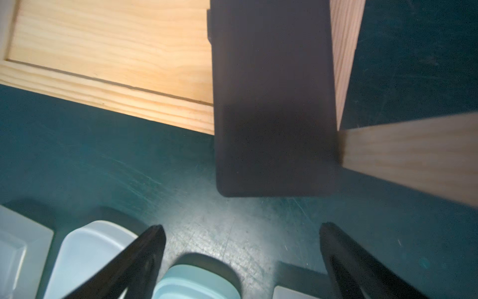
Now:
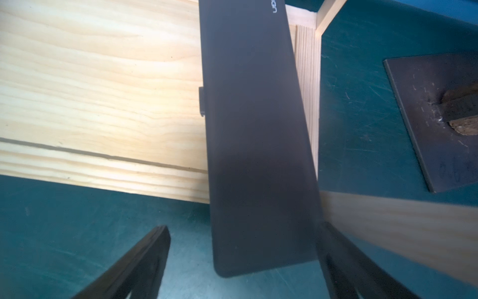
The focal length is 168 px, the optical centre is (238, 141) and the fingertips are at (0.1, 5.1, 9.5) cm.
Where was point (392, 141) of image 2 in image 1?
[474, 64]
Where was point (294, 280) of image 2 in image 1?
[310, 208]
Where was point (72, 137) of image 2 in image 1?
[103, 69]
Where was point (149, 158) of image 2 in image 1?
[164, 90]
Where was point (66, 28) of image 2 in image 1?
out of view
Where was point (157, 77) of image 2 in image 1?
[170, 7]
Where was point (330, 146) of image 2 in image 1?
[373, 73]
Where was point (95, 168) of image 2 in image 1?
[122, 97]
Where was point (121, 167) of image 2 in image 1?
[141, 97]
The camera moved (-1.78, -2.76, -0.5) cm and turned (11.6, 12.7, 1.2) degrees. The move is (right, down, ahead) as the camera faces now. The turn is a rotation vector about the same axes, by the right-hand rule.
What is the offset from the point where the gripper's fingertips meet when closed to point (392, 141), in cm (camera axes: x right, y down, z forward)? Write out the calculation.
In image 1: (474, 64)
Lens distortion: small, but non-square pixels can throw off triangulation
Depth by eye: about 18.1 cm
Right of the camera = (x - centre x) * depth / focal length = (392 - 238) * 18.1 / 168 = 16.6 cm
Down from the camera = (y - centre y) * depth / focal length = (141 - 141) * 18.1 / 168 = 0.0 cm
From the fingertips = (right, down, depth) - fingertips = (16.6, 0.0, 18.1) - (0.1, 5.1, 9.5) = (16.5, -5.1, 8.6) cm
Between the fingers? no
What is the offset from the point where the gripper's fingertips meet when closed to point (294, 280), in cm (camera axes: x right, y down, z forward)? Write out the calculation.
In image 1: (310, 208)
Lens distortion: small, but non-square pixels can throw off triangulation
Depth by eye: about 14.0 cm
Right of the camera: about 4.7 cm
Down from the camera: about 10.8 cm
From the fingertips = (right, down, depth) - fingertips = (4.7, 10.8, 14.0) - (0.1, 5.1, 9.5) = (4.6, 5.7, 4.5) cm
Between the fingers? no
